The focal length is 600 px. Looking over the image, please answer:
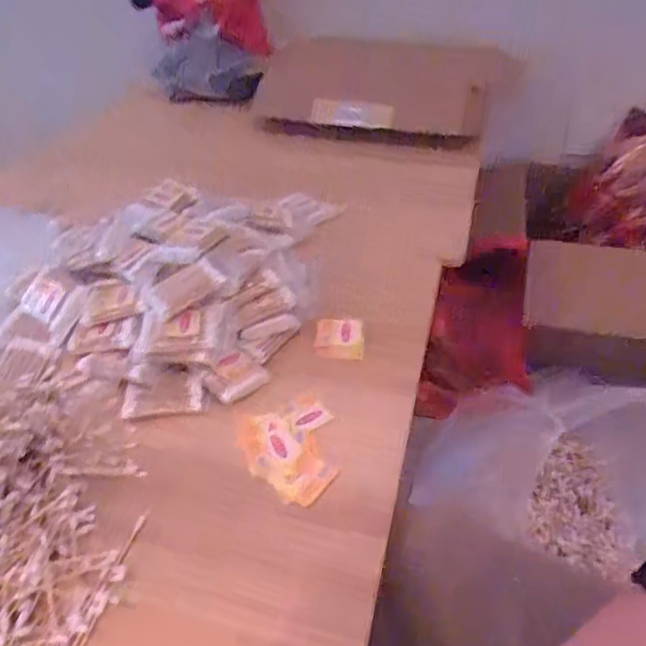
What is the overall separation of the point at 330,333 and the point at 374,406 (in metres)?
0.09

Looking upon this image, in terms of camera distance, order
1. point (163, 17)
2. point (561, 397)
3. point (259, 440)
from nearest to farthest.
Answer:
point (259, 440) < point (561, 397) < point (163, 17)

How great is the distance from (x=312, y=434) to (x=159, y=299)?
0.19 metres

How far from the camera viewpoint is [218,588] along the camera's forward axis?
1.441ft

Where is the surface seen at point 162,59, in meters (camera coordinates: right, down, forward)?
(-0.336, -0.552, 1.250)

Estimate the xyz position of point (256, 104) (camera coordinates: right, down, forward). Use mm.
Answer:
(-131, -429, 1170)

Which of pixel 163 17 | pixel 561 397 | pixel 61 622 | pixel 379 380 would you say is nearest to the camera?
pixel 61 622

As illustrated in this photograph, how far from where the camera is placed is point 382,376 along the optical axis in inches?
23.67

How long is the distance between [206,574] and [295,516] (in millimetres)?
80

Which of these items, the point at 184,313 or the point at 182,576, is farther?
the point at 184,313

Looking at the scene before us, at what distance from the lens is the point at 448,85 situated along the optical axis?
2.345ft

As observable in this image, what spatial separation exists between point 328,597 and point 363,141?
80.8 centimetres

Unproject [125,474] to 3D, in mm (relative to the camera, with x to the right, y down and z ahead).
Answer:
(-170, 130, 511)

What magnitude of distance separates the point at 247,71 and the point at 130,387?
752 mm

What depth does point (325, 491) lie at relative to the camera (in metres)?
0.49

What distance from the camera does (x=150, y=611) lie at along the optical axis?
425 millimetres

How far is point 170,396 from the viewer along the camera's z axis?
1.845ft

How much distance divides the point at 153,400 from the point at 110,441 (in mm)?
52

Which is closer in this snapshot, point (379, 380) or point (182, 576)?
point (182, 576)

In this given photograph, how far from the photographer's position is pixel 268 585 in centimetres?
43.9

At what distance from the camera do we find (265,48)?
3.352ft

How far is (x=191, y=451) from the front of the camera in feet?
1.74
